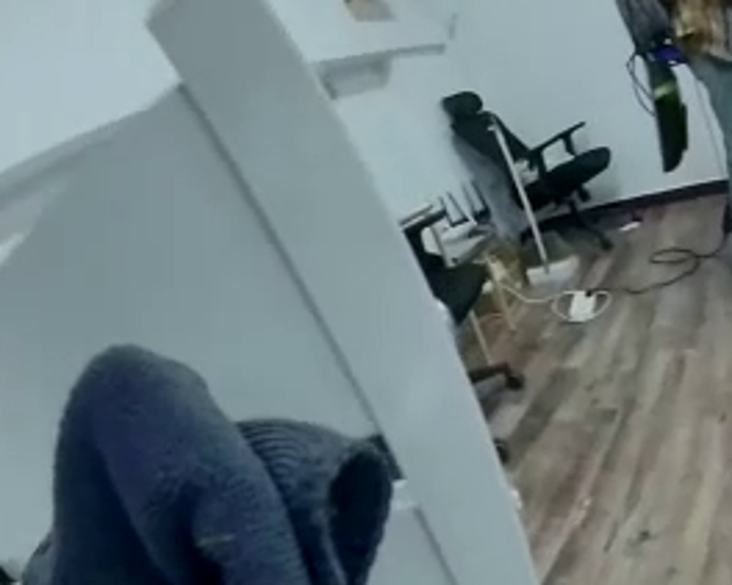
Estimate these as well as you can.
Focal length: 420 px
Camera distance of pixel <636, 242> (m)? Roughly 2.16 metres.
What's the z-distance of pixel <622, 322> from the camera (m)? Roughly 1.50 metres.
Has pixel <433, 239> got more than 3.5 metres of space between it and the camera? Reply YES or NO. NO.
Tell me the distance from the camera to pixel <478, 195>. (in m) Roughly 2.72 metres.
Between pixel <567, 295> and pixel <619, 356>, which is at greater depth? Pixel <567, 295>.
Estimate depth: pixel <353, 120>. (in m) Roughly 2.28 metres.
